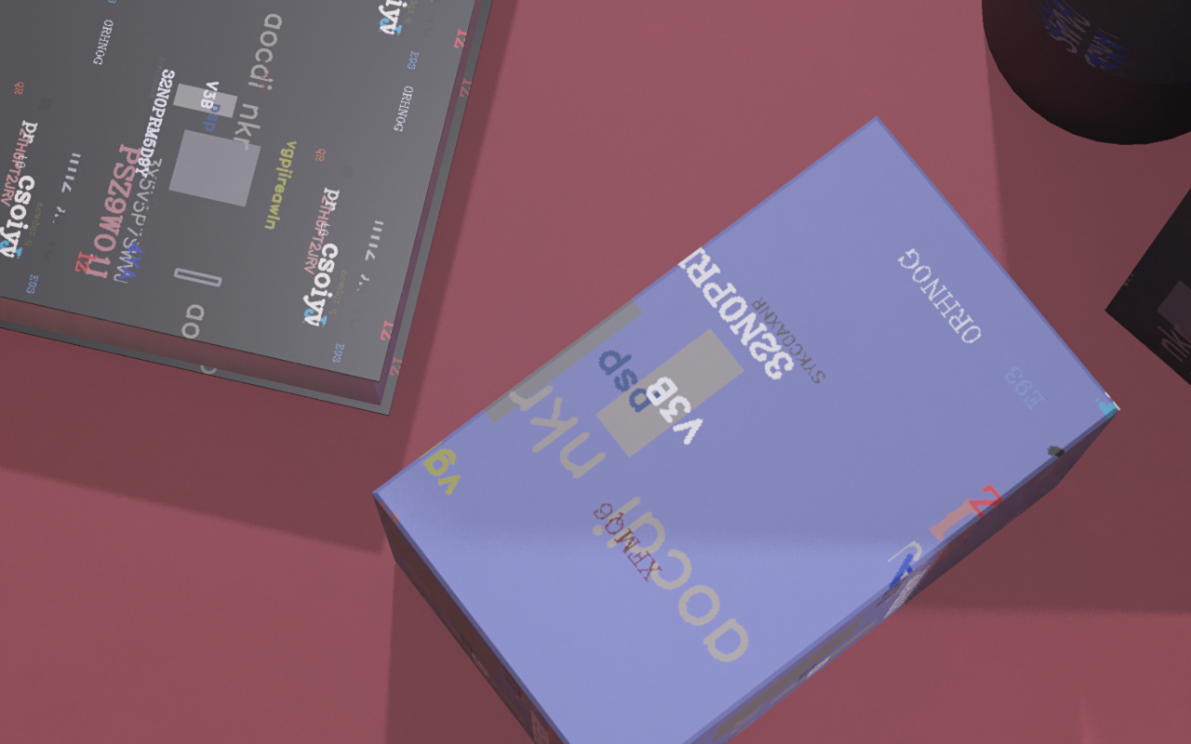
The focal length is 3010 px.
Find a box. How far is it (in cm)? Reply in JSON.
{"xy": [745, 462], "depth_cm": 53.7}
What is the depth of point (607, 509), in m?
0.54
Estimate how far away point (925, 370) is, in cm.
54.1
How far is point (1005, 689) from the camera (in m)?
0.60
